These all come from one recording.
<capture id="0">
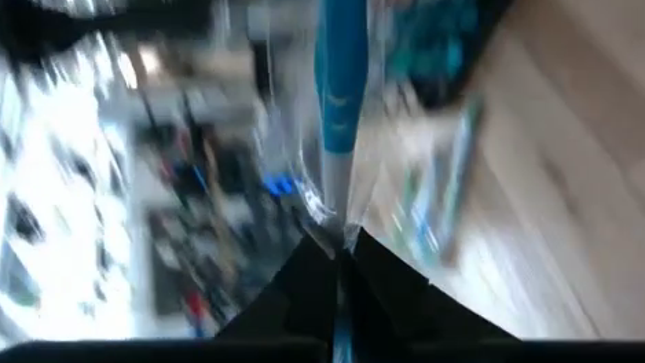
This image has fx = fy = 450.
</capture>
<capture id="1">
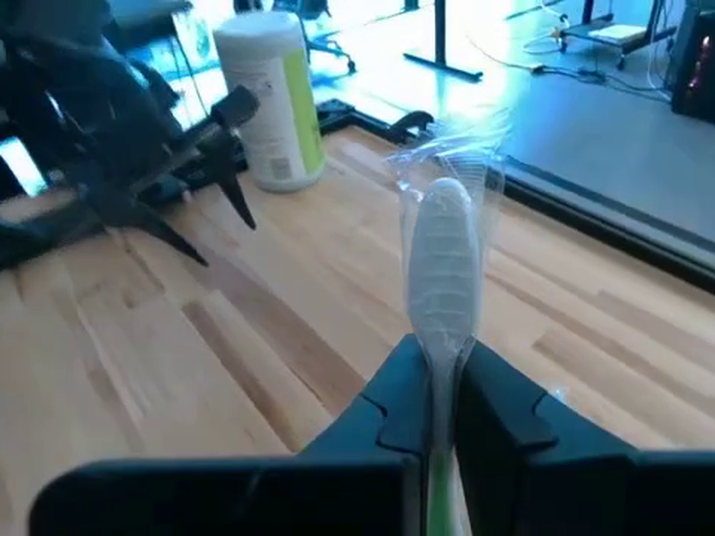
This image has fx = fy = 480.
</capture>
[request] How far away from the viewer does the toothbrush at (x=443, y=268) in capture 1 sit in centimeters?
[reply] approx. 9.5 centimetres
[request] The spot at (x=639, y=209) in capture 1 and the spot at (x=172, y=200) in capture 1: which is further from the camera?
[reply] the spot at (x=639, y=209) in capture 1
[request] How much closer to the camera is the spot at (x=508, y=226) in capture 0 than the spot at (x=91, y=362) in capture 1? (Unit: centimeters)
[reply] 12.9 centimetres
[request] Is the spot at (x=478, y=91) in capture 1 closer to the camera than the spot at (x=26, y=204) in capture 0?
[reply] no
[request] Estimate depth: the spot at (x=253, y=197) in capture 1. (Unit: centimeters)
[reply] approx. 69.4 centimetres
